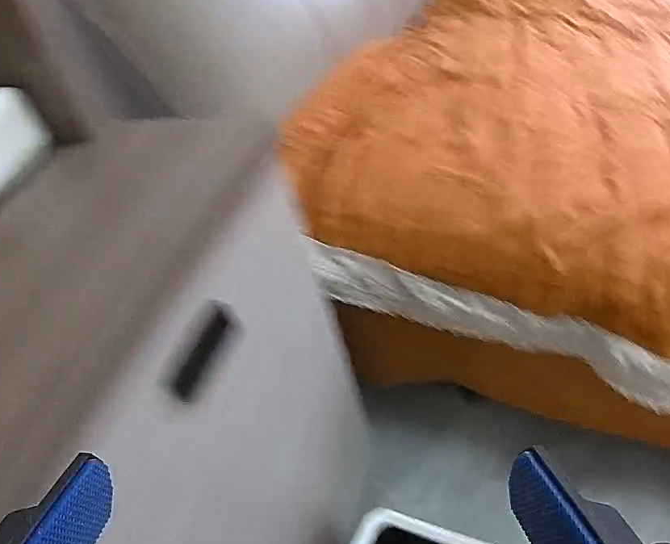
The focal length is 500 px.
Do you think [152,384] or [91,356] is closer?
[91,356]

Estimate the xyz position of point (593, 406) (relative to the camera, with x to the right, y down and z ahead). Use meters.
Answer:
(0.446, 0.218, 0.742)

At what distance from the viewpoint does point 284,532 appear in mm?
553

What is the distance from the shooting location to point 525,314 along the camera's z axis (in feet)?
2.072

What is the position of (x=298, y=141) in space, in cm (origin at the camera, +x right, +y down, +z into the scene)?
(-5.3, -19.6, 72.3)

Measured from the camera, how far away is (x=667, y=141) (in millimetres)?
703

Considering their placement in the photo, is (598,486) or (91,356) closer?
(91,356)

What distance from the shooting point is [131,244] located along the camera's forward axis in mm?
296

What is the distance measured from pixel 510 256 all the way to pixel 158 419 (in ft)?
1.575

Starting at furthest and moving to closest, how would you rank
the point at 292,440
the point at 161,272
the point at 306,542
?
the point at 306,542, the point at 292,440, the point at 161,272

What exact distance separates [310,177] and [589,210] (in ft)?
1.337

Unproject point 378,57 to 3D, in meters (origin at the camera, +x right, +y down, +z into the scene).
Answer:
(0.088, -0.418, 0.899)

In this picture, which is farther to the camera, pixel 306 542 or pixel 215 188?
pixel 306 542

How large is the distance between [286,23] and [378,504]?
892mm

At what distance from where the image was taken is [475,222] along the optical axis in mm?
646

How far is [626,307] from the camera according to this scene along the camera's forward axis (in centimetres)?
55.5

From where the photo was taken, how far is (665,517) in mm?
741

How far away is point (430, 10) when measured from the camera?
1199 mm

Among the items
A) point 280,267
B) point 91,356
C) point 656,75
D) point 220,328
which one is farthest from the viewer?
point 656,75

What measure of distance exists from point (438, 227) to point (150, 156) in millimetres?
410

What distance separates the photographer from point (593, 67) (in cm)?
89.7

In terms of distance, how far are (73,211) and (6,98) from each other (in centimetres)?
17.5

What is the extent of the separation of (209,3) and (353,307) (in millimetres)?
510
